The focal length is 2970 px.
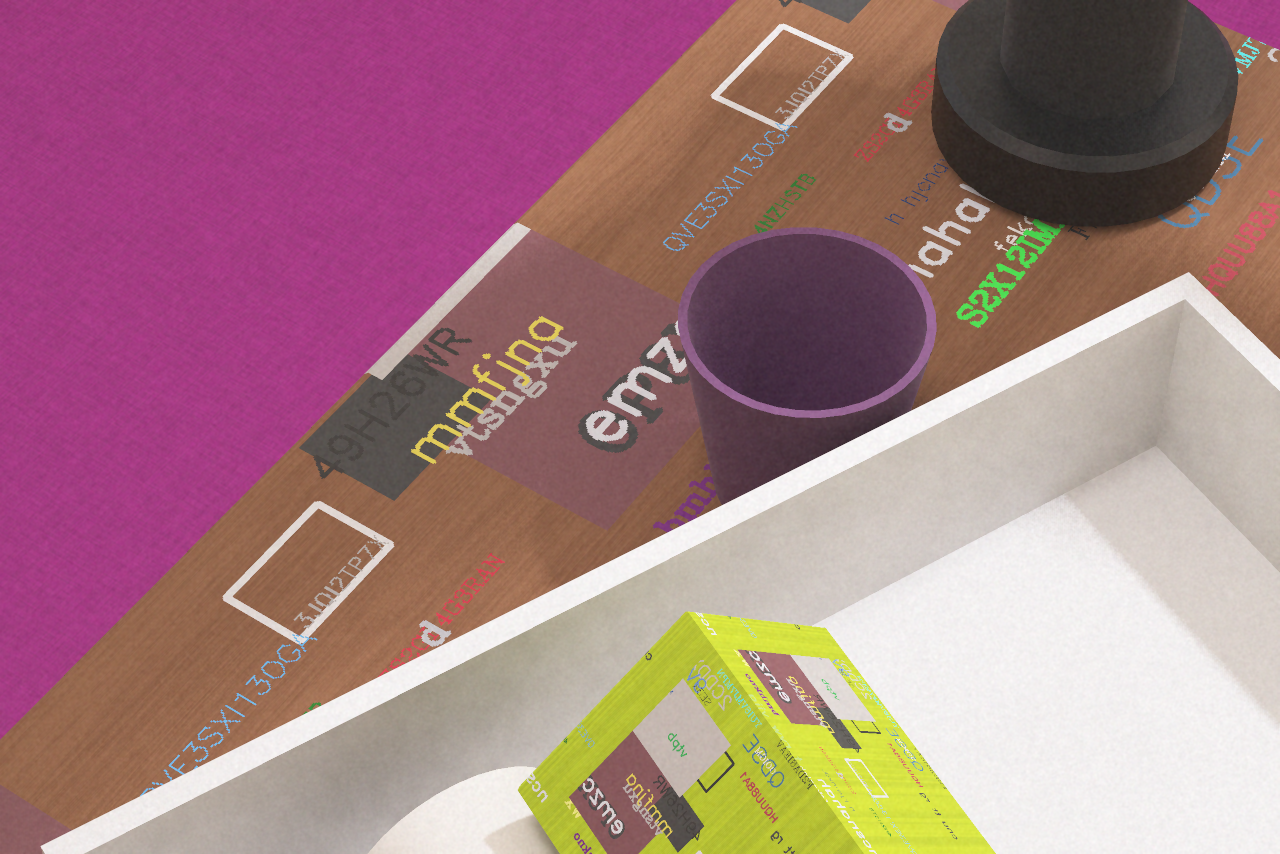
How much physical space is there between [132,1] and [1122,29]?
143.4cm

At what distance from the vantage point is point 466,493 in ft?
3.23

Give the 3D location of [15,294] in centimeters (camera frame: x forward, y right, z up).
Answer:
(211.8, -44.6, 9.5)

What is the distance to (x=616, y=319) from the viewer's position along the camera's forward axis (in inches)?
40.75

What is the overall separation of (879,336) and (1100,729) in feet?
0.48

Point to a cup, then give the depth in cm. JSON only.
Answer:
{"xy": [799, 349], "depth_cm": 98.5}

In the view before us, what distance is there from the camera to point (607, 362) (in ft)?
3.35

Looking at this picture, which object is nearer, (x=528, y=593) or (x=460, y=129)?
(x=528, y=593)

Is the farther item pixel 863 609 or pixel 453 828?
pixel 863 609

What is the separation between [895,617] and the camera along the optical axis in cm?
94.7

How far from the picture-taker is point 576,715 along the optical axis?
2.957 ft

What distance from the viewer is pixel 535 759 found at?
0.91 metres

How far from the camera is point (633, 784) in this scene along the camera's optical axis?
0.78m

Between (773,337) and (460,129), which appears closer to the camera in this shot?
(773,337)

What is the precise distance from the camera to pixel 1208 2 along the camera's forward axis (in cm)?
231.4

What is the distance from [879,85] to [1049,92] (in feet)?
0.28

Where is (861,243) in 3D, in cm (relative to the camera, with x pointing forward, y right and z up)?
(95.1, 7.1, 5.9)

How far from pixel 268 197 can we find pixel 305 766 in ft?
4.53
